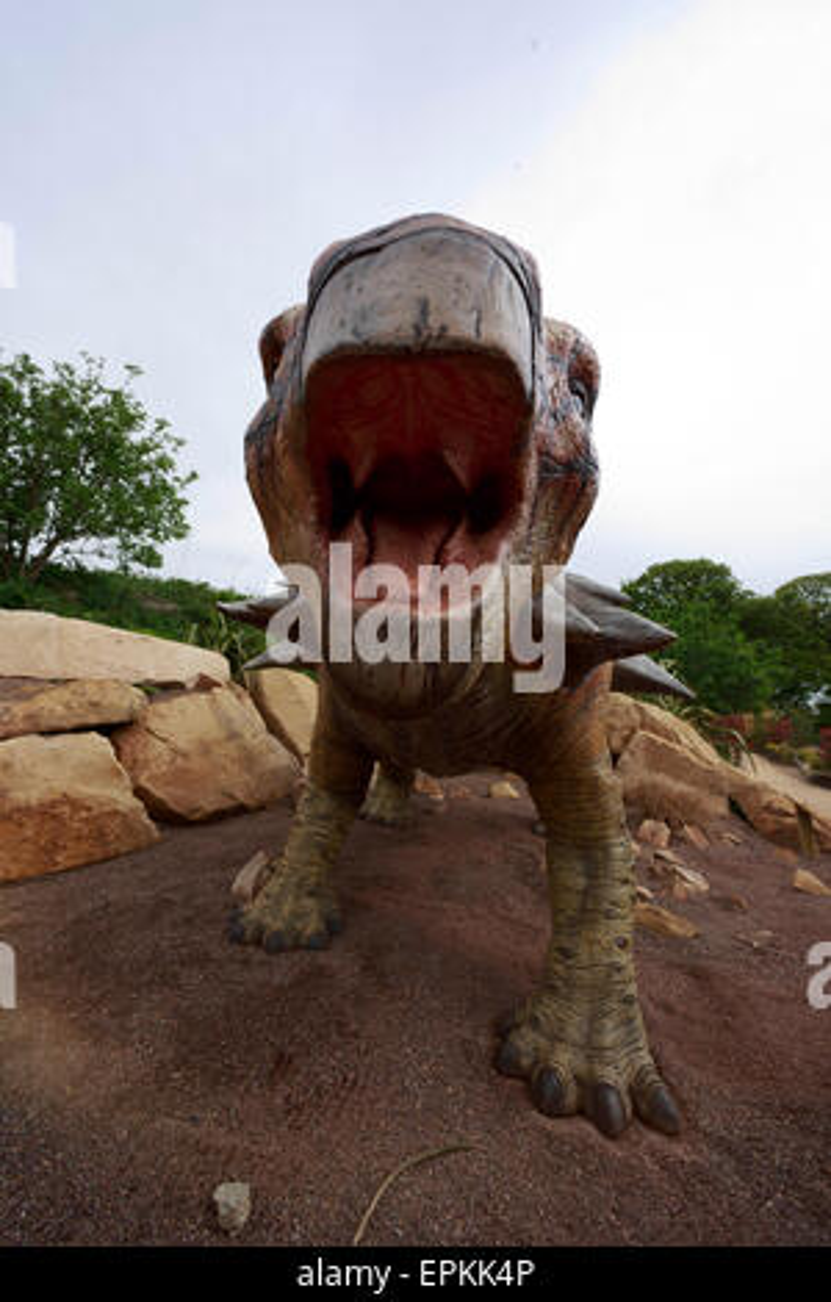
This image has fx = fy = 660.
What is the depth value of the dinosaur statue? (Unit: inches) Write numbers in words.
Forty-two inches.

